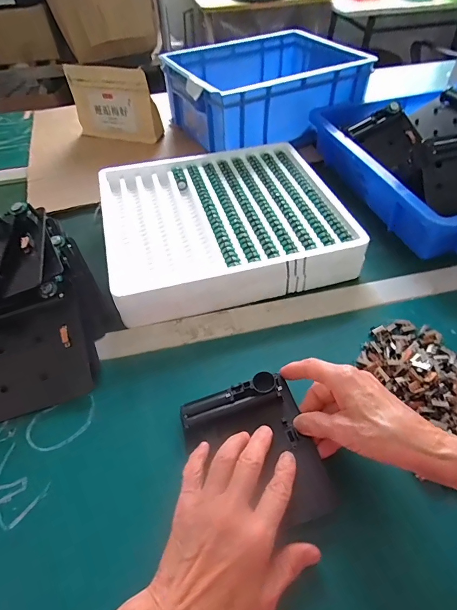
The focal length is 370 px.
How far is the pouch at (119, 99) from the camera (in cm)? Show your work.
Opposite edges: (63, 66), (162, 136)
Real size ≈ 23.8 cm
Size in pixels = √((162 - 63)² + (136 - 66)²) = 121 px
Depth = focal length × real size / size in pixels = 370 × 23.8 / 121 = 72.8 cm
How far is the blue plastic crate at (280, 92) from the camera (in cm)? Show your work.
Opposite edges: (169, 100), (376, 61)
Real size ≈ 42.0 cm
Size in pixels = √((376 - 169)² + (100 - 61)²) = 211 px
Depth = focal length × real size / size in pixels = 370 × 42.0 / 211 = 73.6 cm
